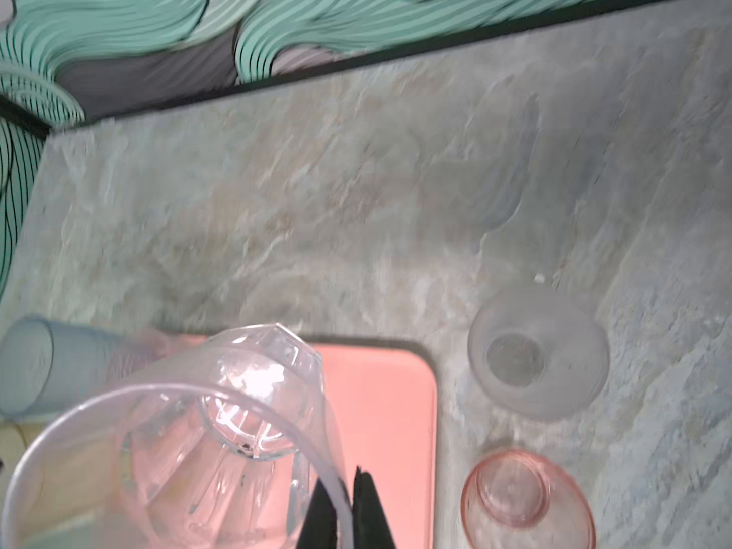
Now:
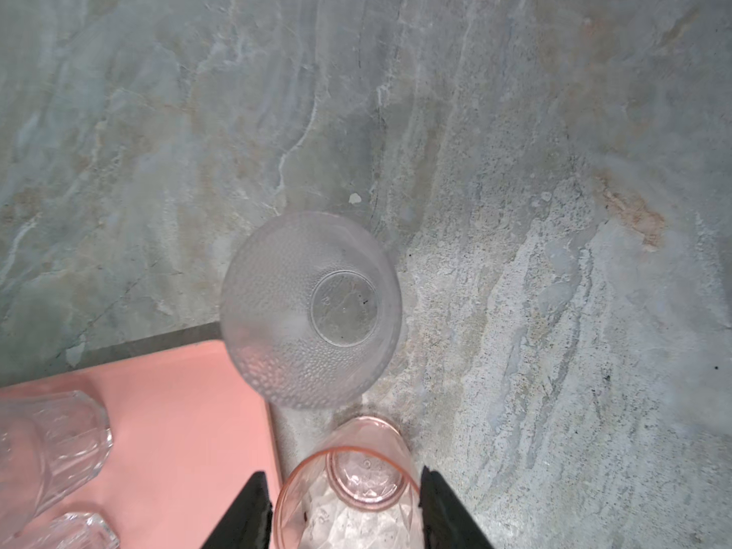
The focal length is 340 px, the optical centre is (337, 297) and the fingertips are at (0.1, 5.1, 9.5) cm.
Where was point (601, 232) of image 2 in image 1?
out of view
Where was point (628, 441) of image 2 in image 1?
out of view
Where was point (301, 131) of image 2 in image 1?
[504, 219]
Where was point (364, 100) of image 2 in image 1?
[563, 208]
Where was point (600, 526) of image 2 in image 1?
out of view
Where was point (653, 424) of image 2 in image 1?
out of view
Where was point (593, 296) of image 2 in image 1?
out of view
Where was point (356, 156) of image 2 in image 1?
[547, 247]
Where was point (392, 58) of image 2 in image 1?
[592, 182]
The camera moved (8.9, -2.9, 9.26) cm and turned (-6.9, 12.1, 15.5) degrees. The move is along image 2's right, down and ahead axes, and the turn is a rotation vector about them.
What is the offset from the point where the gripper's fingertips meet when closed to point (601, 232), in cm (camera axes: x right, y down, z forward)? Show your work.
In image 1: out of view, so can't triangulate
Depth by eye ≈ 21.9 cm
Right of the camera ≈ 17.0 cm
Down from the camera ≈ -3.9 cm
From the fingertips = (right, down, depth) − fingertips = (17.0, -3.9, 21.9) − (0.1, 5.1, 9.5) = (16.9, -9.0, 12.4) cm
Between the fingers? no
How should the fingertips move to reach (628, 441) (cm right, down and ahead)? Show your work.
In image 1: out of view, so can't triangulate
Depth by eye ≈ 21.0 cm
Right of the camera ≈ 18.0 cm
Down from the camera ≈ 8.3 cm
From the fingertips = (right, down, depth) − fingertips = (18.0, 8.3, 21.0) − (0.1, 5.1, 9.5) = (17.9, 3.2, 11.5) cm
Between the fingers? no
